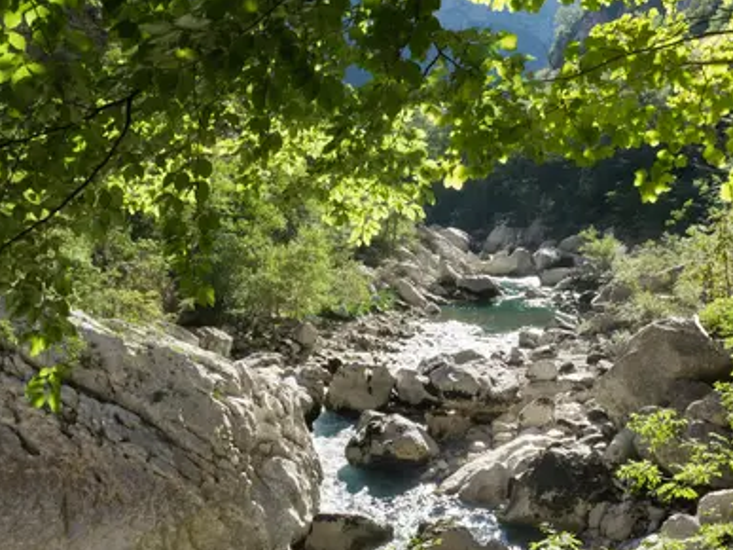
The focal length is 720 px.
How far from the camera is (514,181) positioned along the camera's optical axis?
6425 centimetres

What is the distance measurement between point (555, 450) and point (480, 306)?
2283 centimetres

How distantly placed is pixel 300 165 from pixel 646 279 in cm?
2342

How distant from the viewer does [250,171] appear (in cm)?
374

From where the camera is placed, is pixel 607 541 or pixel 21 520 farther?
pixel 607 541

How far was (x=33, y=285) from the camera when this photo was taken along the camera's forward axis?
2541 mm

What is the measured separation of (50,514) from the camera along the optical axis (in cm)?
685

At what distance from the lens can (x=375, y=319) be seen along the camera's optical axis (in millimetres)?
27258

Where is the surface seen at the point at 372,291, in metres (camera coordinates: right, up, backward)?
(0.27, -0.65, -29.76)

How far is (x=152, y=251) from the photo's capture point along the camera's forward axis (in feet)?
62.2

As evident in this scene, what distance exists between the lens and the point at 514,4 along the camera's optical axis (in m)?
5.11

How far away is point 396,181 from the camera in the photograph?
11.9 ft

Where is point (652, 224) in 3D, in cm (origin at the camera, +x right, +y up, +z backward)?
(1989, 348, -4843)

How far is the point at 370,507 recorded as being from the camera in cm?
1208

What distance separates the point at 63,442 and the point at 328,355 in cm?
1381

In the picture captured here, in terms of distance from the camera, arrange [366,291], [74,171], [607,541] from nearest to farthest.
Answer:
1. [74,171]
2. [607,541]
3. [366,291]

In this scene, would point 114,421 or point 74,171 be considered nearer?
point 74,171

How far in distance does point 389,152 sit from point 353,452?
11.4 m

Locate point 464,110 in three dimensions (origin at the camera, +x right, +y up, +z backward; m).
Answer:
(0.46, 0.77, -3.32)

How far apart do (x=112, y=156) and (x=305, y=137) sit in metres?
1.86

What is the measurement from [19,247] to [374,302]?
26.3m

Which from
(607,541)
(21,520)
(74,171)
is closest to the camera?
(74,171)

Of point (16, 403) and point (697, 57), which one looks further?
point (16, 403)
